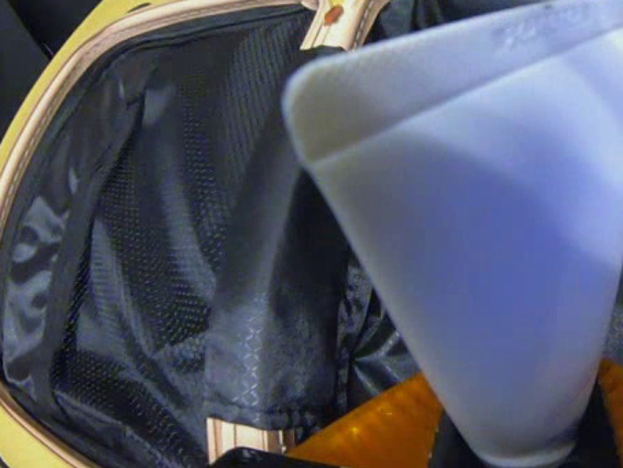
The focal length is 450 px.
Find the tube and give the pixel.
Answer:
(480,215)

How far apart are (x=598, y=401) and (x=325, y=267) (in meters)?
0.10

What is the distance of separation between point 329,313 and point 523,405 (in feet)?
0.30

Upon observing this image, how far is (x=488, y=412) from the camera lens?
81 mm

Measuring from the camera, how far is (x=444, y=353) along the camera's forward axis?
0.07m

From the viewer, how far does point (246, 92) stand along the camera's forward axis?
8.78 inches

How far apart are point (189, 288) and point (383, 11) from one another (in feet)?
0.59

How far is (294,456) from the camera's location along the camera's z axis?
3.72 inches

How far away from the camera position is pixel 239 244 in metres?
0.15

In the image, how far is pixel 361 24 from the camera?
19.7 centimetres

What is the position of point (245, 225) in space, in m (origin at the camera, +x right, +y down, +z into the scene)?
(-0.024, -0.003, 0.155)

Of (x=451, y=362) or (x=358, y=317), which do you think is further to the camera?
(x=358, y=317)

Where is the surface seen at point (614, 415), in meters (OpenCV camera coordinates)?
(0.070, 0.058, 0.085)

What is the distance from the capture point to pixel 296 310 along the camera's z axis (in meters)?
0.15

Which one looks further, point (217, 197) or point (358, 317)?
point (217, 197)

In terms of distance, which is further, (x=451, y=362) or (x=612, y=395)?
(x=612, y=395)

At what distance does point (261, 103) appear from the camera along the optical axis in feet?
0.70

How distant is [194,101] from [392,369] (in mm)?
192
